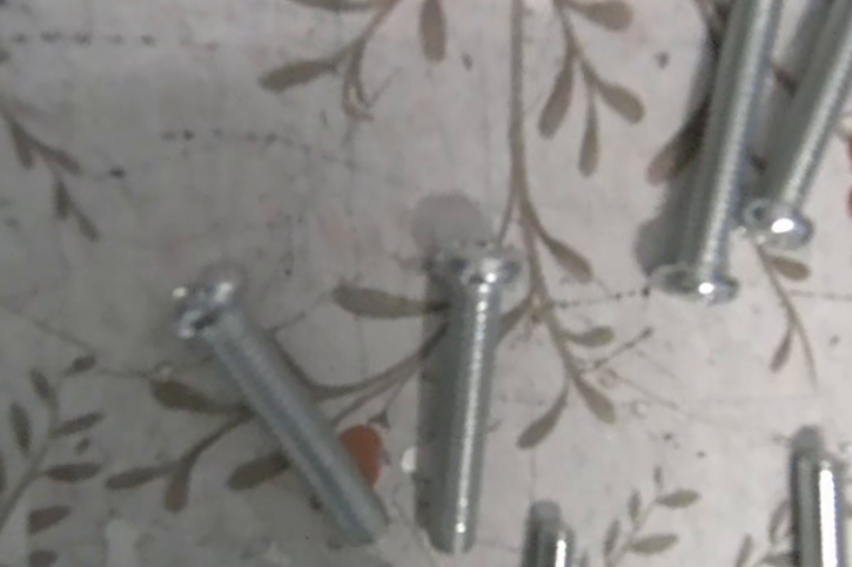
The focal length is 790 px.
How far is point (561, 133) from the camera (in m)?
0.082
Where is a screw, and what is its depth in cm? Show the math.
Location: (210, 304)
Opposite edges: (196, 282), (353, 540)
Apparent size = √((353 - 196)² + (540 - 282)²) = 302 px
Actual size ≈ 3.0 cm
Distance from the camera = focal length · actual size / apparent size = 790 · 3.0 / 302 = 7.8 cm
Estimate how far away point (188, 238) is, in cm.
7.5
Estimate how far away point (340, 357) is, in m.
0.081
